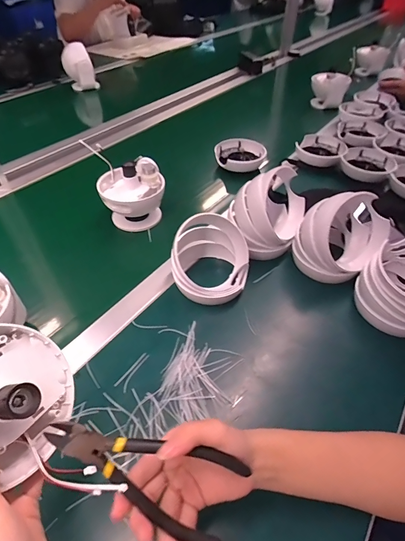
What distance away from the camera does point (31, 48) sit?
1.224m

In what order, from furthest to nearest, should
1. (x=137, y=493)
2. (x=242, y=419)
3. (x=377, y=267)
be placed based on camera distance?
1. (x=377, y=267)
2. (x=242, y=419)
3. (x=137, y=493)

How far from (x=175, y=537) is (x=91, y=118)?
1.280 metres

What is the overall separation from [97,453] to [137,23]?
2.067 m

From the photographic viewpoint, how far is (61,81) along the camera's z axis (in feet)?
4.089

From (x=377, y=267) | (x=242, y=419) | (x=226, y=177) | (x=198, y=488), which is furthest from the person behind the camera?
(x=226, y=177)

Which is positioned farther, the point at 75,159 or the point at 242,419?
the point at 75,159

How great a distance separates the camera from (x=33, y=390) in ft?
0.773

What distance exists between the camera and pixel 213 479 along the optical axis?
0.282m

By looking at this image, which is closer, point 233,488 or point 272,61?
point 233,488

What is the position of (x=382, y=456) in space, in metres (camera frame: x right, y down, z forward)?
(0.168, 0.173, 0.305)

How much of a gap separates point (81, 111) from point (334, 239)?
104.3 cm

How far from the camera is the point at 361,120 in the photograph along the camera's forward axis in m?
0.890

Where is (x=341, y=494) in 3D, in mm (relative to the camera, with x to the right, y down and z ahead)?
(125, 203, 296)

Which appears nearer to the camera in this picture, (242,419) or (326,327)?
(242,419)

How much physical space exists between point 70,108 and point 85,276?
2.408ft

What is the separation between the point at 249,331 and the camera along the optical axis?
0.462m

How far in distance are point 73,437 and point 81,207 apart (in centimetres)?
82.5

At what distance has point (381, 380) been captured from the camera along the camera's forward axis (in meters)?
0.437

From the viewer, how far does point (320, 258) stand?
489 mm

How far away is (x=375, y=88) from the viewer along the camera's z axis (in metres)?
1.107

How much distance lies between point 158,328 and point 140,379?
7.5 centimetres

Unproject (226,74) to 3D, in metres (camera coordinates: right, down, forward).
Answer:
(0.099, -0.792, 1.322)
